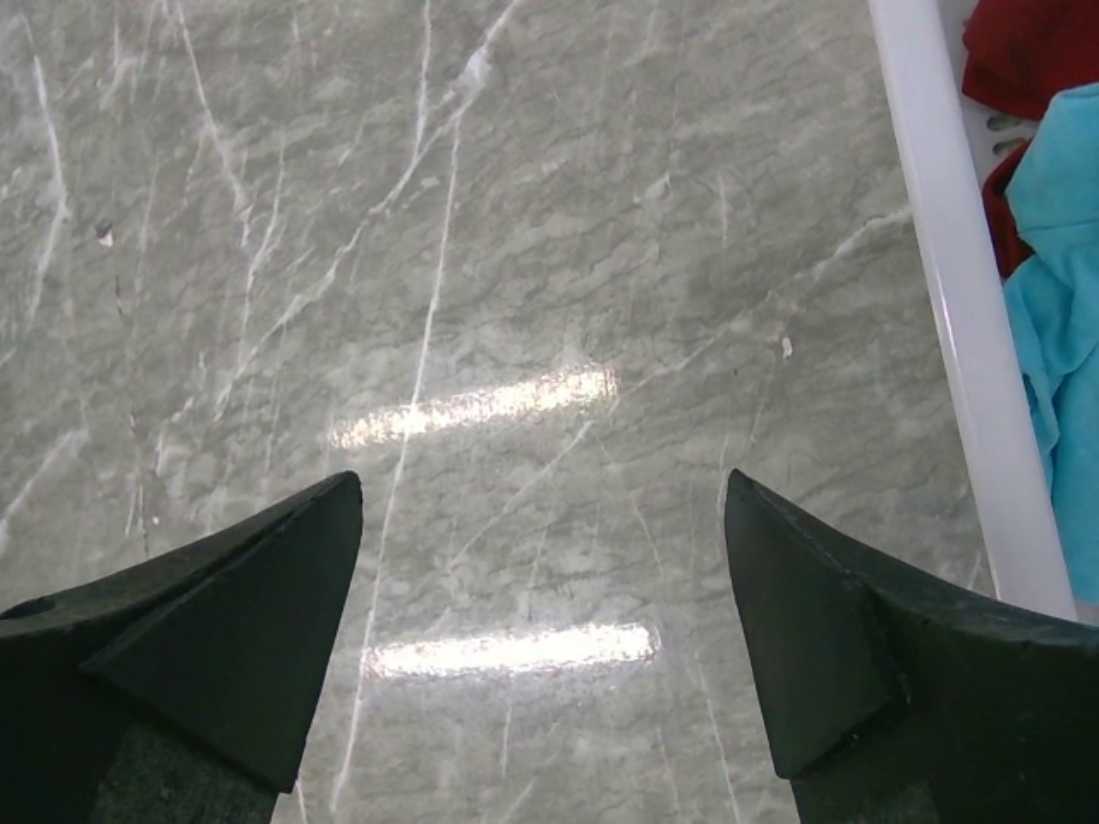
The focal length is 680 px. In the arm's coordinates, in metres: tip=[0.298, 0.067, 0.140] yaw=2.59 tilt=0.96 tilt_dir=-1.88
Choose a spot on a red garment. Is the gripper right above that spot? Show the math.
Red garment: pixel (1032, 47)
Going straight down, the gripper lands at: (661, 467)
Offset right in the image ≈ 0.129 m
Offset up in the image ≈ 0.139 m
Image right, in the arm's axes = (cos(yaw), sin(yaw)) = (cos(2.59), sin(2.59)) = (-0.852, 0.524)
Image up, in the arm's axes = (-sin(yaw), cos(yaw)) = (-0.524, -0.852)
Move = offset right × image right + offset up × image up = 0.129 × (-0.852, 0.524) + 0.139 × (-0.524, -0.852) = (-0.183, -0.051) m
Target = tip + move = (0.298, 0.067) + (-0.183, -0.051) = (0.115, 0.016) m
Length of the move = √((-0.183)² + (-0.051)²) = 0.190 m
Lined up (within 0.02 m)? 0.190 ≥ 0.02, so no
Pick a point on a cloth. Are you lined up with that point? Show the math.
Cloth: pixel (1051, 292)
Going straight down, the gripper lands at: (661, 467)
Offset right in the image ≈ 0.127 m
Offset up in the image ≈ 0.055 m
Image right, in the arm's axes = (cos(yaw), sin(yaw)) = (cos(2.59), sin(2.59)) = (-0.852, 0.524)
Image up, in the arm's axes = (-sin(yaw), cos(yaw)) = (-0.524, -0.852)
Move = offset right × image right + offset up × image up = 0.127 × (-0.852, 0.524) + 0.055 × (-0.524, -0.852) = (-0.137, 0.020) m
Target = tip + move = (0.298, 0.067) + (-0.137, 0.020) = (0.161, 0.087) m
Length of the move = √((-0.137)² + 0.020²) = 0.138 m
Lined up (within 0.02 m)? 0.138 ≥ 0.02, so no
